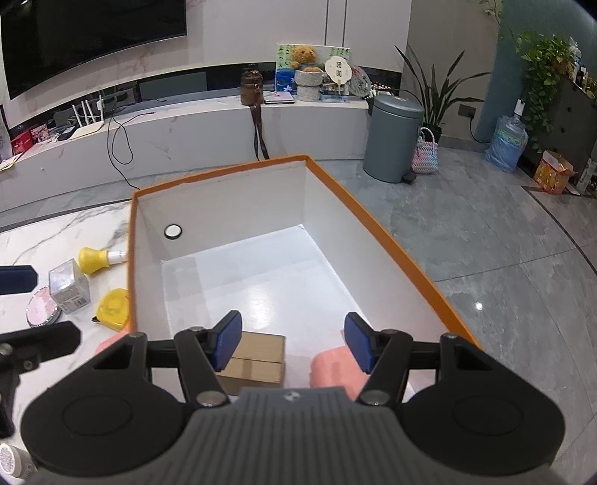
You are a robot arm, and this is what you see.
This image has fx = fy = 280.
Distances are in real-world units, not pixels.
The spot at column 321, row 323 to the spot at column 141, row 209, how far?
0.233 m.
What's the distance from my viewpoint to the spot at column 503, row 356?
0.634 m.
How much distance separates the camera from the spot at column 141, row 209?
0.274 m.
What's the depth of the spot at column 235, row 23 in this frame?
1.001 m.
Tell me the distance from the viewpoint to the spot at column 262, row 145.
1.258 m.
